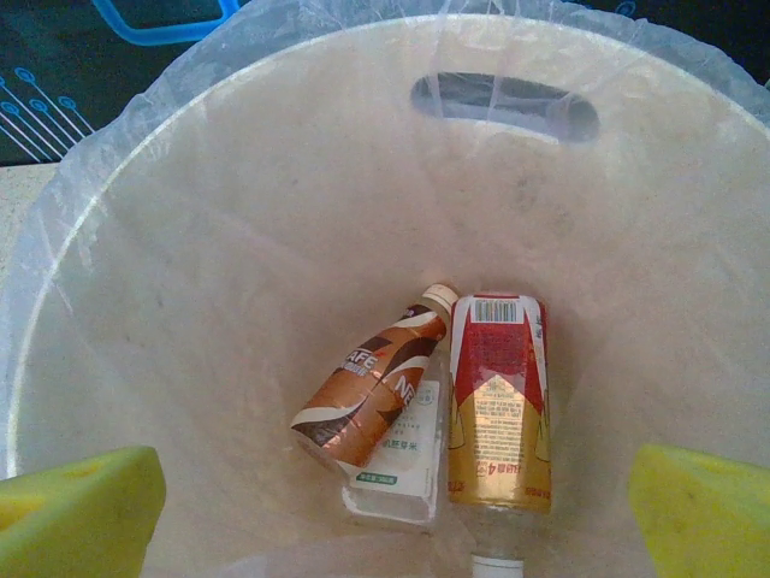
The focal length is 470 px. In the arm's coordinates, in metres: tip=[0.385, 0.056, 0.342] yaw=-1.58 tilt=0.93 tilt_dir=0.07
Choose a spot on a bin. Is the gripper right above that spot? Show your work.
Bin: at (241, 240)
Where the gripper would land: (436, 510)
Gap right in the image ≈ -0.094 m
Gap up in the image ≈ 0.131 m
Image right, in the arm's axes = (cos(yaw), sin(yaw)) = (cos(-1.58), sin(-1.58)) = (-0.009, -1.000)
Image up, in the arm's axes = (-sin(yaw), cos(yaw)) = (1.000, -0.009)
Move = gap right · image right + gap up · image up = -0.094 · (-0.009, -1.000) + 0.131 · (1.000, -0.009) = (0.132, 0.093) m
New position = tip + move = (0.385, 0.056) + (0.132, 0.093) = (0.517, 0.149) m
Length of the move = √(0.132² + 0.093²) = 0.161 m
Lined up (within 0.02 m)? 0.161 ≥ 0.02, so no
